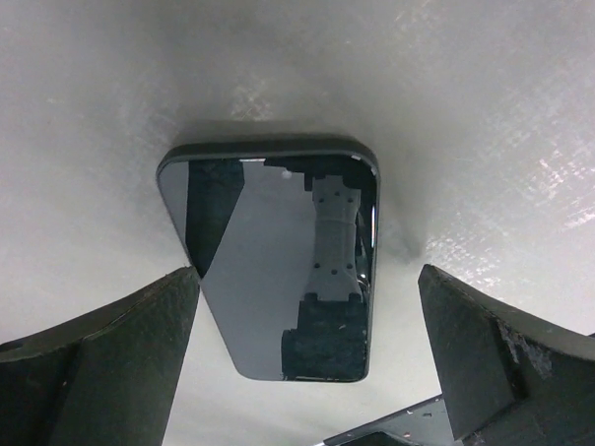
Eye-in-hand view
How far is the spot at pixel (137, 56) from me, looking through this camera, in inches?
4.2in.

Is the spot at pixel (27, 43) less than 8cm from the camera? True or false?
false

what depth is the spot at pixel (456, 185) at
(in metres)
Maybe 0.127m.

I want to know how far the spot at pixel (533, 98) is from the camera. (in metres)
It's 0.106m away.

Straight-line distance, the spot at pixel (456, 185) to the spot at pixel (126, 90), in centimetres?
10.8cm or so.

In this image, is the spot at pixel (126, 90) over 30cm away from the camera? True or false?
false

